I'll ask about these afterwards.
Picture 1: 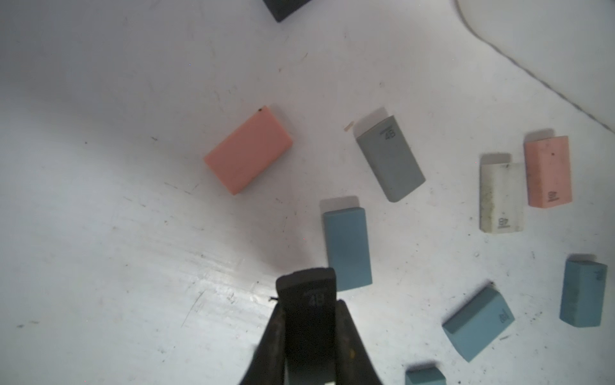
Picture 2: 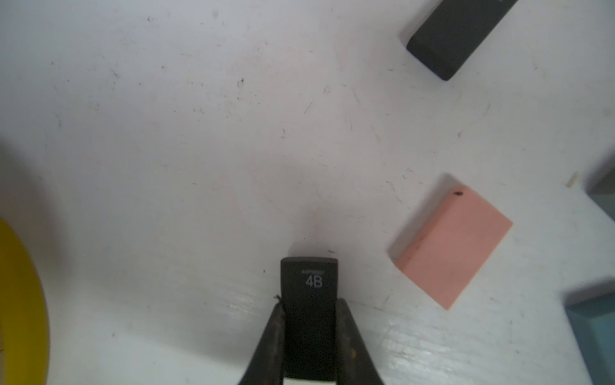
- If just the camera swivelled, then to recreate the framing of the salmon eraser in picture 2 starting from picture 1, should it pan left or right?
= left
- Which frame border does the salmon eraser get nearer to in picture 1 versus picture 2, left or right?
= left
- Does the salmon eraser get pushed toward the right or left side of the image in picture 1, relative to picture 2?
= left
